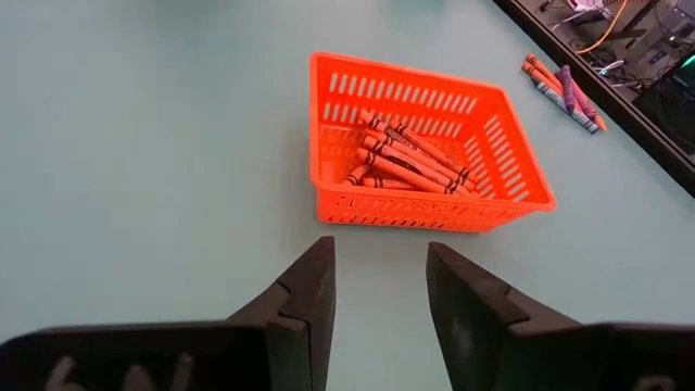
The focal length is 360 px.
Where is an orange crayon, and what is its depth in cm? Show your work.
Location: (373, 144)
Edge pixels: (364, 140), (467, 191)
Size in pixels = √((467 − 364)² + (191 − 140)²) = 115 px
True size ≈ 8.2 cm
Distance from the camera = focal length × true size ÷ size in pixels = 360 × 8.2 ÷ 115 = 25.7 cm
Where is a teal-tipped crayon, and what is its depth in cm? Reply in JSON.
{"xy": [588, 124], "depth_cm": 36.9}
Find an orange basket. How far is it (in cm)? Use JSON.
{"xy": [452, 109], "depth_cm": 27.7}
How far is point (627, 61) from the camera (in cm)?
248.2
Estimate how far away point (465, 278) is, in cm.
7.8
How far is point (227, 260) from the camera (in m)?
0.198
